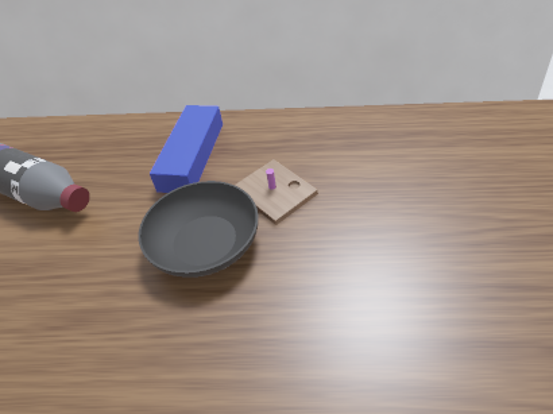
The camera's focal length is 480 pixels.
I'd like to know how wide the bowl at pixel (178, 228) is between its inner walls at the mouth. approximately 4.8 inches
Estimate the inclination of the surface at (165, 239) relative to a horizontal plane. approximately 29°
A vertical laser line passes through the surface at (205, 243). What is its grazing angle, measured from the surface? approximately 90°
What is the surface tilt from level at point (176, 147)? approximately 0°
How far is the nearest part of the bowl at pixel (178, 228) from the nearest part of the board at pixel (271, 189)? approximately 0.7 inches
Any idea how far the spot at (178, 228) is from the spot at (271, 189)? approximately 4.6 inches
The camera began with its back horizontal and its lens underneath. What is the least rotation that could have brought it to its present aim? approximately 43°
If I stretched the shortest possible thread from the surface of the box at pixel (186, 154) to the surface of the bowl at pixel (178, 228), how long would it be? approximately 0.7 inches
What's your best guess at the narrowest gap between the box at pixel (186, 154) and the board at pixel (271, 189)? approximately 1.9 inches
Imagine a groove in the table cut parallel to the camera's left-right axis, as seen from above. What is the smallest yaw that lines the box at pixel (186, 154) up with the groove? approximately 79°
